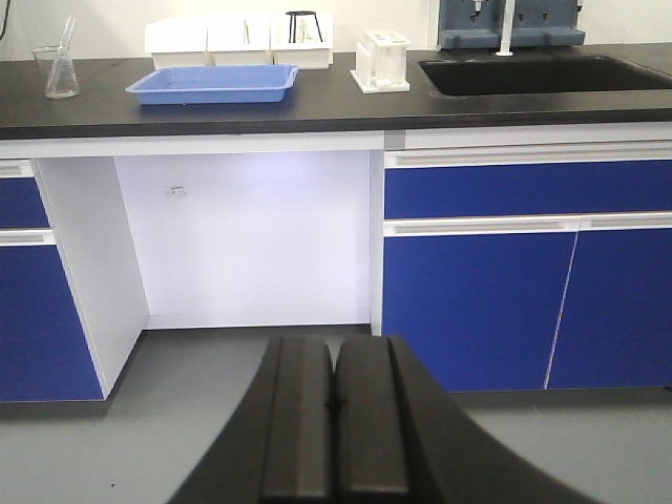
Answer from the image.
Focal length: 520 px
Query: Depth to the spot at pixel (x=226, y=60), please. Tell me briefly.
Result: 1.33m or so.
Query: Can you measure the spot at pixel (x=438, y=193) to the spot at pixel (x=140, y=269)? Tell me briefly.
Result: roughly 0.93m
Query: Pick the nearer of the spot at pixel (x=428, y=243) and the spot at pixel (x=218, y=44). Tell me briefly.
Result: The closer one is the spot at pixel (x=428, y=243).
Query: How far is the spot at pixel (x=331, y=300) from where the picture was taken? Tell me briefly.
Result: Estimated at 1.55m.
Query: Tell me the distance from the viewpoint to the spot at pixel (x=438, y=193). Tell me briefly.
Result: Close to 1.01m.
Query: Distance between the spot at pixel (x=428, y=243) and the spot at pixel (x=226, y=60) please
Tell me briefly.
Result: Looks like 0.71m.
